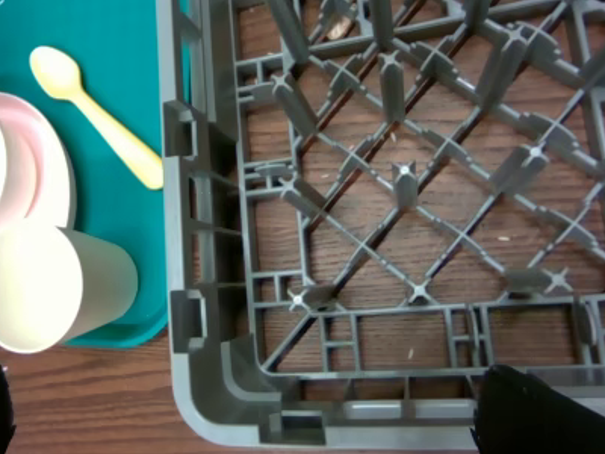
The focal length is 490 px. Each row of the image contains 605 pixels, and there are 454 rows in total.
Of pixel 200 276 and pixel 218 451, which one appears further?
pixel 218 451

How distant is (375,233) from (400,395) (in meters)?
0.093

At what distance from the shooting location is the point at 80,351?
35.1 centimetres

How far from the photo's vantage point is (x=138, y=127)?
351 mm

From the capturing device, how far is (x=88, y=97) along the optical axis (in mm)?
349

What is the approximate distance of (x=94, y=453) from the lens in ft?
1.120

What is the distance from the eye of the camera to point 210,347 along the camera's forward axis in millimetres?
249

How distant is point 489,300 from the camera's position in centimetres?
29.3

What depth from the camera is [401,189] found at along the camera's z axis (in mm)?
242

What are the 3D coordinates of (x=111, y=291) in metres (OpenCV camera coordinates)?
(-0.120, 0.040, 0.296)

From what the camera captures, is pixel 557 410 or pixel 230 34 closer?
pixel 557 410

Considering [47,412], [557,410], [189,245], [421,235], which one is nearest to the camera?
[557,410]

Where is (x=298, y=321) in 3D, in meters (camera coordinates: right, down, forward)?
(-0.003, 0.059, 0.312)

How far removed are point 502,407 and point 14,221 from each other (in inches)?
13.58

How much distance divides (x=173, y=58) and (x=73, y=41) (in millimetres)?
188

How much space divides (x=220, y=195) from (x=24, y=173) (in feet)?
0.518

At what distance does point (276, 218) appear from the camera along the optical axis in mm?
321

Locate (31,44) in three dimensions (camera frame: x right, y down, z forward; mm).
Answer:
(-228, -153, 381)

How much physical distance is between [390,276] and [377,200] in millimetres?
47

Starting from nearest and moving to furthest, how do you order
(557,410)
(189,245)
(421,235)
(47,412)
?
(557,410) < (189,245) < (421,235) < (47,412)

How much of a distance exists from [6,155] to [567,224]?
34.7cm

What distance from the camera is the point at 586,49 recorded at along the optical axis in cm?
28.9
